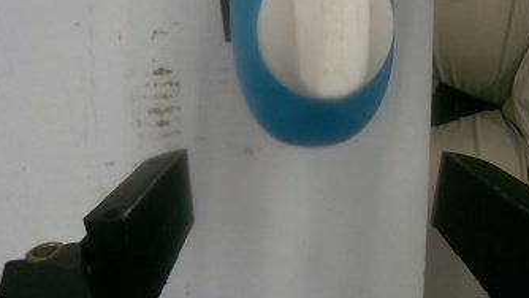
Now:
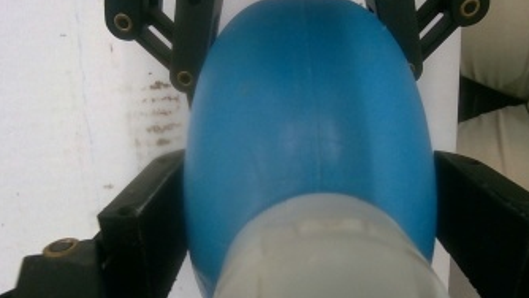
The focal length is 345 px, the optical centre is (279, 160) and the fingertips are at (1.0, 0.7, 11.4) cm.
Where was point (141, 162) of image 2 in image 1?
[142, 141]
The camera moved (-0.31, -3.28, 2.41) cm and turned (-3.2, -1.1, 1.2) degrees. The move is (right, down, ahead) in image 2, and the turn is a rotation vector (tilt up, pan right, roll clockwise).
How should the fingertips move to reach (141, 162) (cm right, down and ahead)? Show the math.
In image 1: (142, 141)
Lens distortion: small
With the camera's turn undone = (142, 141) rotated by (3.2, 1.1, -1.2) degrees = (148, 125)
Parallax in y = 125 - 162 = -37 px
Pixels from centre = 125 - 160 = -35 px
Depth = (focal length * move down - pixels from centre * move ahead) / parallax = (345 * (-3.28) - (-35) * 2.41) / (-37) = (-1131.6 - (-84.35)) / (-37) = -1047.25 / (-37) = 28.3 cm
Right of the camera = (x - centre x) * depth / focal length = (141 - 279) * 28.3 / 345 = -11.3 cm
Down from the camera = (y - centre y) * depth / focal length = (162 - 160) * 28.3 / 345 = 0.2 cm
From the fingertips = (right, down, depth) - fingertips = (-11.3, 0.2, 28.3) - (1.0, 0.7, 11.4) = (-12.3, -0.5, 16.9) cm
Between the fingers? no
